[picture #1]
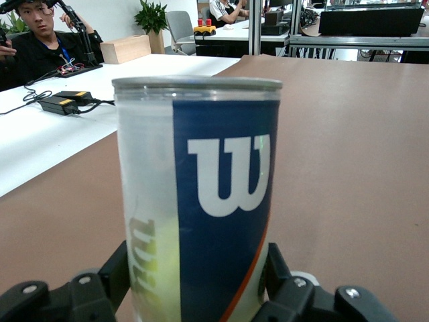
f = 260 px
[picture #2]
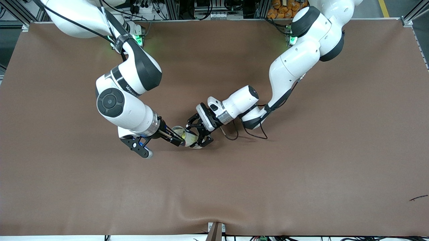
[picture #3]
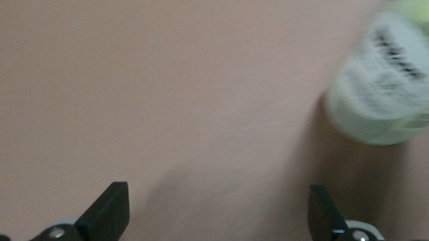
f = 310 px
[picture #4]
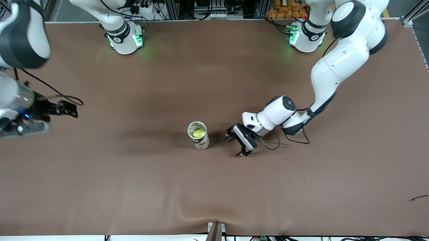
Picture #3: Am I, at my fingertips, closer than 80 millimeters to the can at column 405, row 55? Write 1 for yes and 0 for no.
0
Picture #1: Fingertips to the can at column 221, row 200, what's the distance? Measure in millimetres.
approximately 88 millimeters
